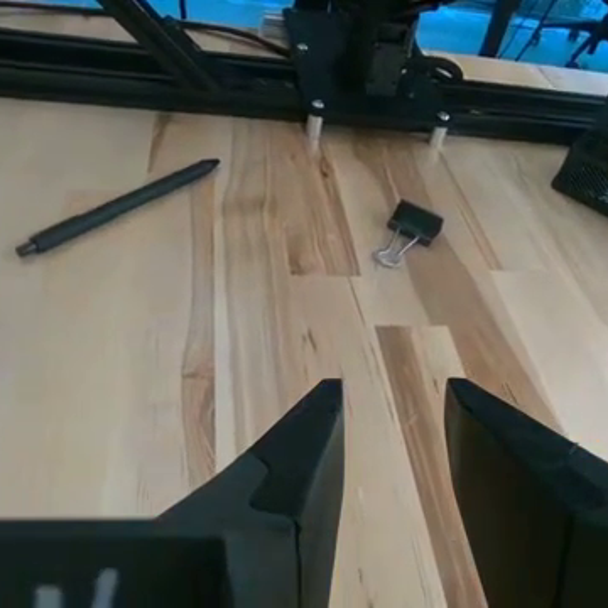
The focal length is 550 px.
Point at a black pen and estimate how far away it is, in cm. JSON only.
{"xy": [75, 227], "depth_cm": 30.7}
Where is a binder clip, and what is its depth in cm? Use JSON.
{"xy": [416, 225], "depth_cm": 36.4}
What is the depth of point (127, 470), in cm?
22.6
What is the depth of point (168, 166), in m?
0.372
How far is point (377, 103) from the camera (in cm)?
44.1
